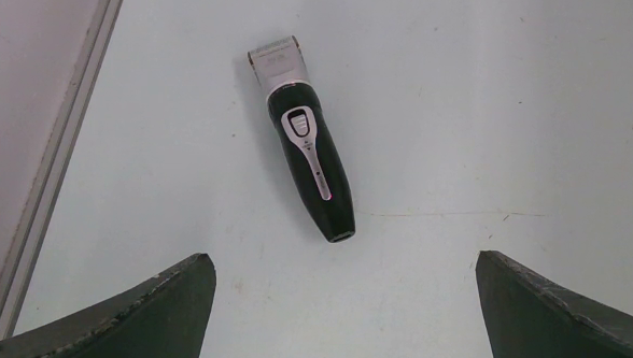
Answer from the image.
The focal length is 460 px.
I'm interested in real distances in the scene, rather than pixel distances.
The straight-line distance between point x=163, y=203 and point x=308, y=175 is 130 millimeters.
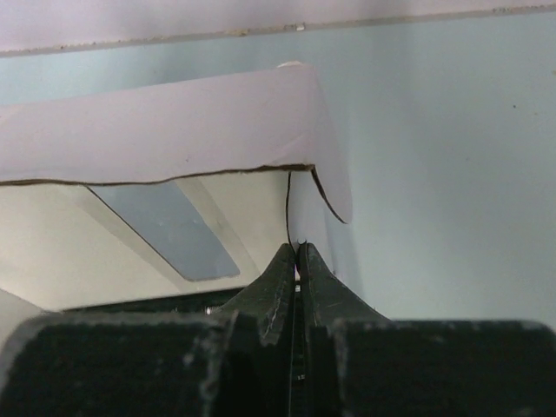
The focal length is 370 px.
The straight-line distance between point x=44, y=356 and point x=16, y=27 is 720 millimeters.
